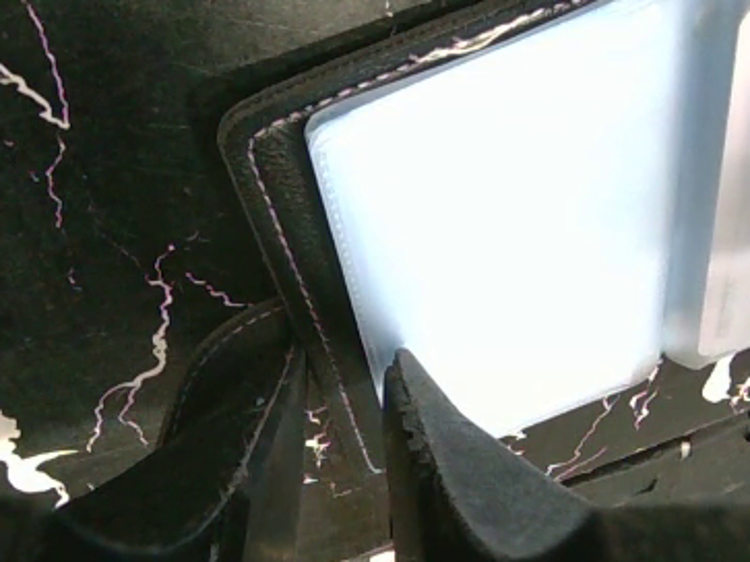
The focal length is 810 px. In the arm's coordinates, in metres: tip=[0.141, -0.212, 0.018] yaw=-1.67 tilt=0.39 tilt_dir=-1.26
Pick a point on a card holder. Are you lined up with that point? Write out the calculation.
Card holder: at (265, 149)
Spot straight below the gripper: (342, 356)
Error right in the image ≈ -0.011 m
Error up in the image ≈ 0.049 m
Image right, in the arm's axes = (cos(yaw), sin(yaw)) = (cos(-1.67), sin(-1.67)) = (-0.099, -0.995)
Image up, in the arm's axes = (-sin(yaw), cos(yaw)) = (0.995, -0.099)
Move = error right × image right + error up × image up = -0.011 × (-0.099, -0.995) + 0.049 × (0.995, -0.099) = (0.050, 0.006) m
Target = tip + move = (0.141, -0.212) + (0.050, 0.006) = (0.191, -0.206) m
Length of the move = √(0.050² + 0.006²) = 0.050 m
Lined up (within 0.02 m)? 0.050 ≥ 0.02, so no
